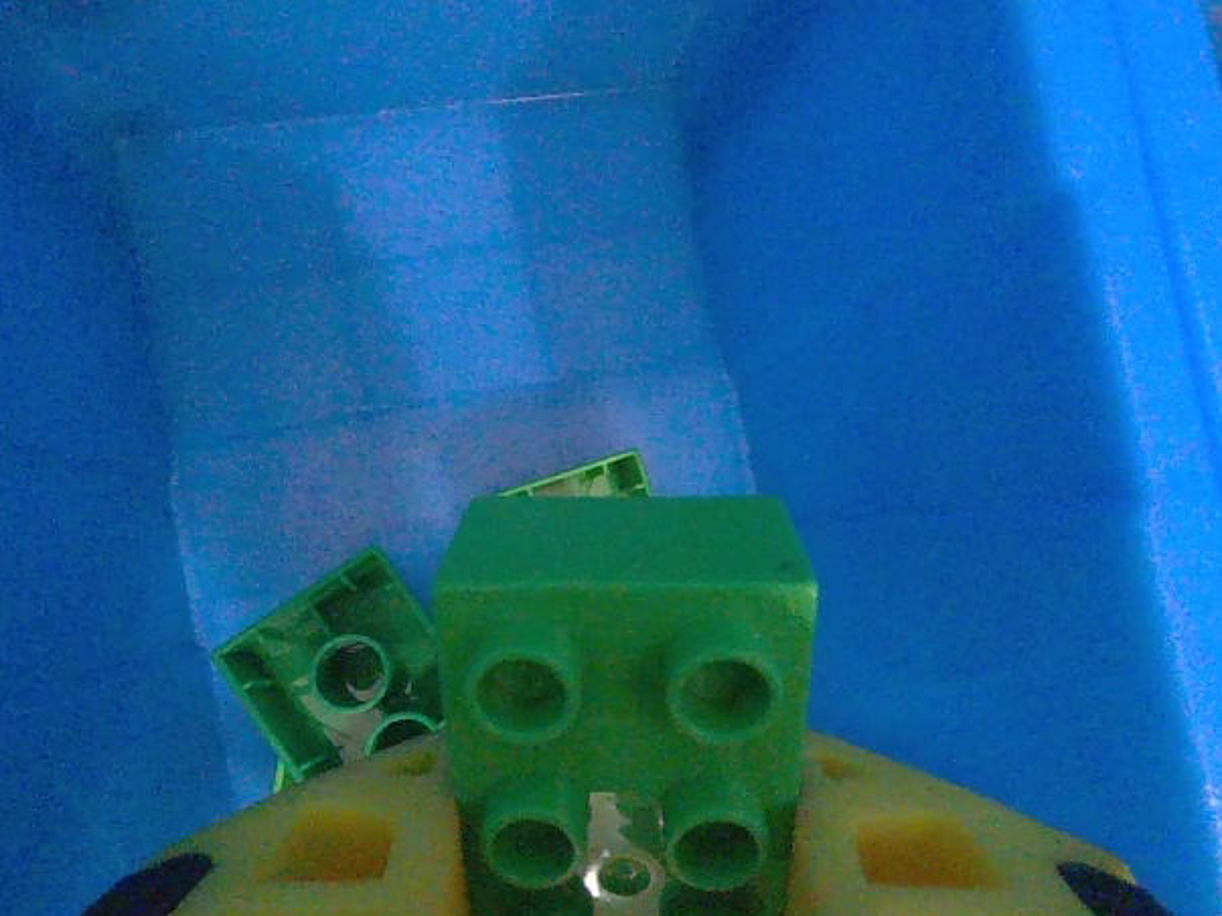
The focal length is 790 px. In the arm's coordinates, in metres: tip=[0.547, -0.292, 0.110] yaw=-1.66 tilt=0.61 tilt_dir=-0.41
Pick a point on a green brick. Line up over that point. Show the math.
Green brick: at (627, 649)
Where the gripper would land: (626, 774)
Gap right in the picture ≈ -0.007 m
Gap up in the picture ≈ 0.017 m
Picture right, in the arm's axes = (cos(yaw), sin(yaw)) = (cos(-1.66), sin(-1.66)) = (-0.089, -0.996)
Picture up, in the arm's axes = (-sin(yaw), cos(yaw)) = (0.996, -0.089)
Move = gap right × picture right + gap up × picture up = -0.007 × (-0.089, -0.996) + 0.017 × (0.996, -0.089) = (0.018, 0.005) m
New position = tip + move = (0.547, -0.292) + (0.018, 0.005) = (0.565, -0.287) m
Length of the move = √(0.018² + 0.005²) = 0.019 m
Lined up to begin with (within 0.02 m)? 0.019 < 0.02, so yes
